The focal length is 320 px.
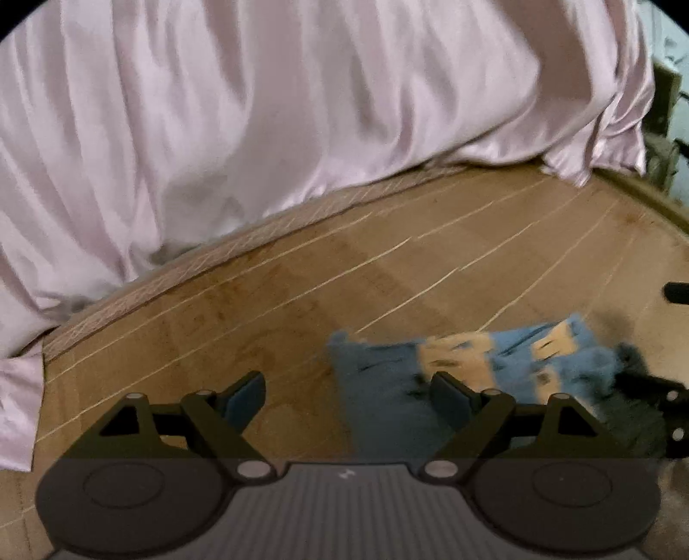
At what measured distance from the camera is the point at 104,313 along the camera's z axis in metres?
0.264

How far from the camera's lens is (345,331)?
0.242 m

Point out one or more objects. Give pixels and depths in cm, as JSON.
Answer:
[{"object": "pants", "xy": [487, 366], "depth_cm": 18.8}, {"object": "pale pink satin sheet", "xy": [259, 108], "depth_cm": 25.9}, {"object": "wooden floor", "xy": [302, 302], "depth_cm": 26.6}]

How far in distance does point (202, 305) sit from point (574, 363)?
30.4 cm

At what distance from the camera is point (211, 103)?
22.7 cm

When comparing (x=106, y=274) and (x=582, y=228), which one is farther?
(x=582, y=228)

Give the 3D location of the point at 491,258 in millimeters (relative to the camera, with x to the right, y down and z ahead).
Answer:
(144, -37, 295)

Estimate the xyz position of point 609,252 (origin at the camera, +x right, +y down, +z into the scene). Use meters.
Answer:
(0.329, -0.054, 0.297)

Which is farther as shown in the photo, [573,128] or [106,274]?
[573,128]

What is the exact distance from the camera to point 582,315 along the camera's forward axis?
0.765ft

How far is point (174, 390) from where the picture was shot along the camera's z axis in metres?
0.208

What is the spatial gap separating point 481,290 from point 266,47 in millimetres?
301

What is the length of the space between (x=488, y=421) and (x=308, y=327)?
18.8 cm

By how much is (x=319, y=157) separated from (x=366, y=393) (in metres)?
0.297

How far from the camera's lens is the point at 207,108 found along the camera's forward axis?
228mm

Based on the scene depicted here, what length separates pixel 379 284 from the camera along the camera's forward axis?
278 millimetres

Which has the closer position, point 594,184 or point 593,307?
point 593,307

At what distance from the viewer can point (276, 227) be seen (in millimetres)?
345
